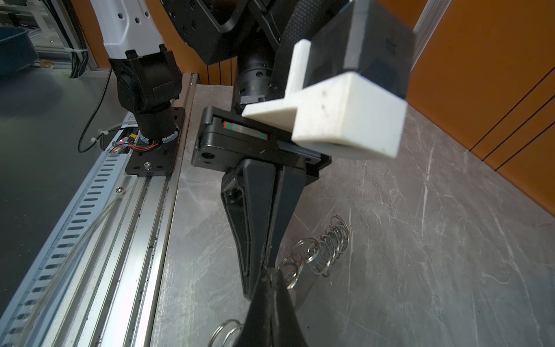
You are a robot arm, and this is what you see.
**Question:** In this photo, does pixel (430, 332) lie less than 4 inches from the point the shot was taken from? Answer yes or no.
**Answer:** No

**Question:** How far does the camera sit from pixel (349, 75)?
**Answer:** Measured from the camera, pixel (349, 75) is 2.4 inches away.

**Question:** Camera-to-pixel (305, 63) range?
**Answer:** Along the camera's viewing axis, pixel (305, 63) is 3.4 inches out.

